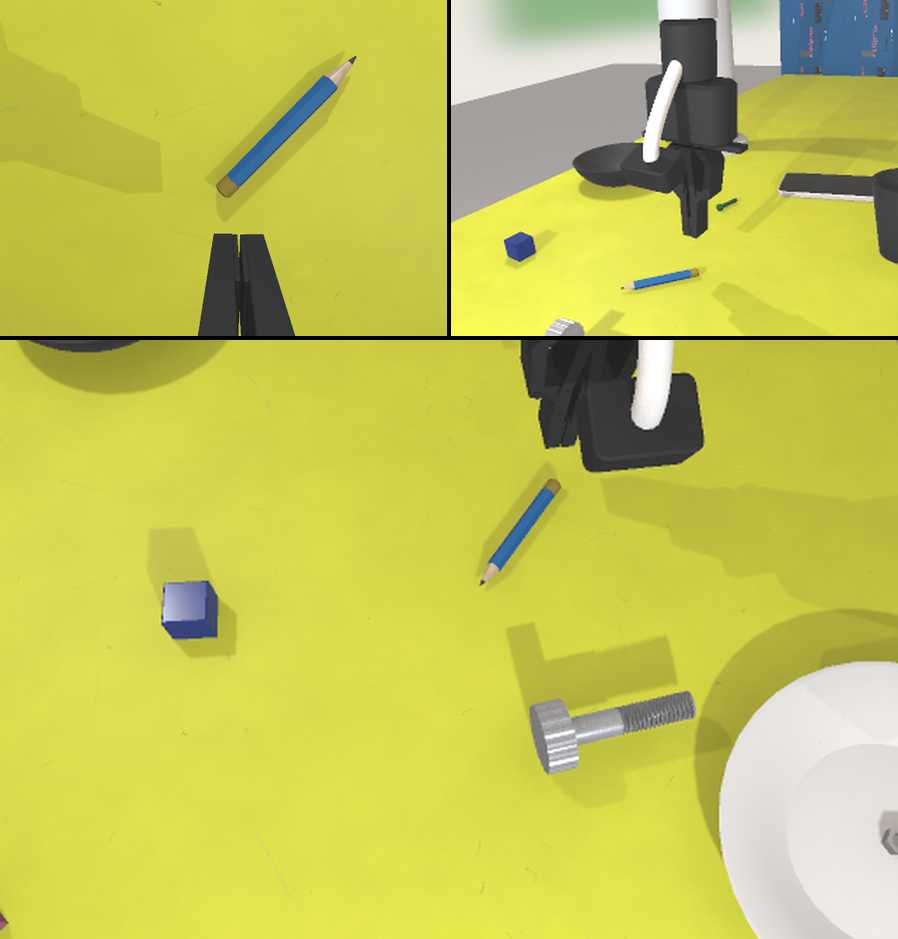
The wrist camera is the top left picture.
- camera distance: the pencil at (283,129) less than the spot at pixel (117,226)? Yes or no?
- Yes
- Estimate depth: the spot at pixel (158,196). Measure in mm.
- Around 149 mm
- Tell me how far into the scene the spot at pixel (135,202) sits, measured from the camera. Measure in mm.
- Around 149 mm
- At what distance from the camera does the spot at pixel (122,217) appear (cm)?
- Around 15.2 cm
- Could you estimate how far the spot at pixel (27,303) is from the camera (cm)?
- Around 16.6 cm
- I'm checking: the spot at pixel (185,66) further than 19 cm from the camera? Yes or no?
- No
